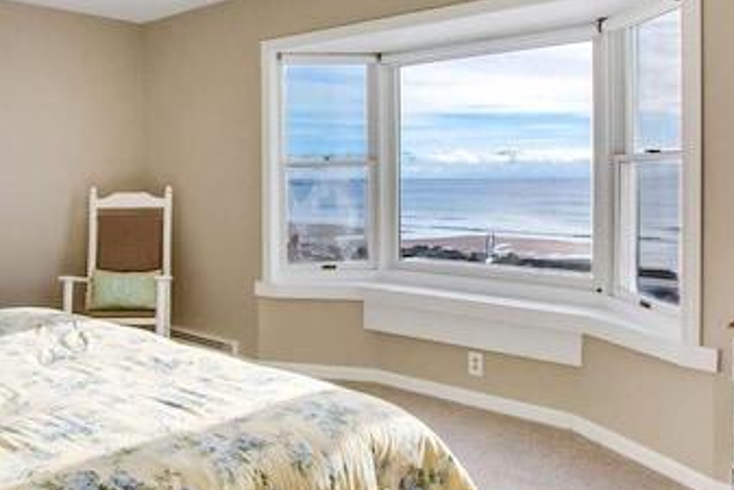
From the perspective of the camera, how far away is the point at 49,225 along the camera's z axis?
433 centimetres

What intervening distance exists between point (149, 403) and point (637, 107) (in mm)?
2666

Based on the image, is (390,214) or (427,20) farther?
(390,214)

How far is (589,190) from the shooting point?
3.68 meters

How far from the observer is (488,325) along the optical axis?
12.1 ft

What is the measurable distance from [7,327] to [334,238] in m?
2.18

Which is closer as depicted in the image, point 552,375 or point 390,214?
point 552,375

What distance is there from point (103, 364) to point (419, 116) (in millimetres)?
2612

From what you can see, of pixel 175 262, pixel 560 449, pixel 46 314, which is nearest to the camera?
pixel 46 314

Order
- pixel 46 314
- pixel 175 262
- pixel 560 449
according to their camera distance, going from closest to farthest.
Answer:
1. pixel 46 314
2. pixel 560 449
3. pixel 175 262

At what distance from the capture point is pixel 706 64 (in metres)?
2.76

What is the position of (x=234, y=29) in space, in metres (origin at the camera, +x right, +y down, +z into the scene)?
(-0.85, -1.39, 4.28)

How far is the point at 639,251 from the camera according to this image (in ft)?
11.1

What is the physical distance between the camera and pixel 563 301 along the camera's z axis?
3673 mm

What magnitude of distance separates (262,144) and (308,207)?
490mm

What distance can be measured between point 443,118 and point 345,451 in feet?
9.16

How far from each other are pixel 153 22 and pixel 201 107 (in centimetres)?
83

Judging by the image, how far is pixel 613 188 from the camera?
354 centimetres

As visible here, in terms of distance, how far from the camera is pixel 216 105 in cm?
439

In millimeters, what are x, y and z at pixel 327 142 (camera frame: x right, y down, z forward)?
(-254, -645, 4296)

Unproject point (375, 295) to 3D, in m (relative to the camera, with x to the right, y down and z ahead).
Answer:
(0.03, 0.27, 4.01)

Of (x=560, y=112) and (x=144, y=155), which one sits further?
(x=144, y=155)

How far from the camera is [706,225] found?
283 cm
